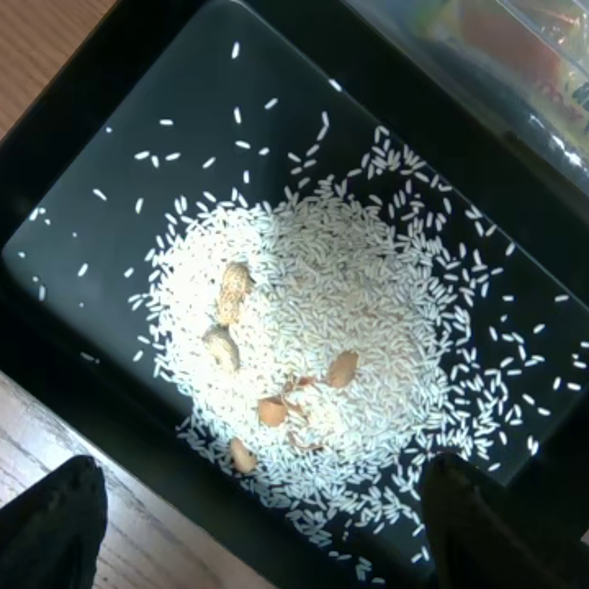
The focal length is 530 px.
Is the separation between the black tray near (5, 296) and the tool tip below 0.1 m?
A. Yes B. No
B
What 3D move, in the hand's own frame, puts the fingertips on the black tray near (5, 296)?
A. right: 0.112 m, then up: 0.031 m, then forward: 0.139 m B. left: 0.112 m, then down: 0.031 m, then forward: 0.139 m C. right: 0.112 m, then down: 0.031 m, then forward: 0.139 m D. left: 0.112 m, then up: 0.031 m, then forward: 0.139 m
B
